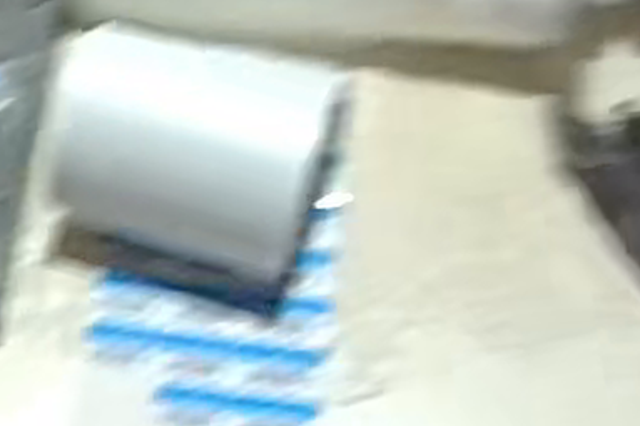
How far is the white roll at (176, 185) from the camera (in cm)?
61.5
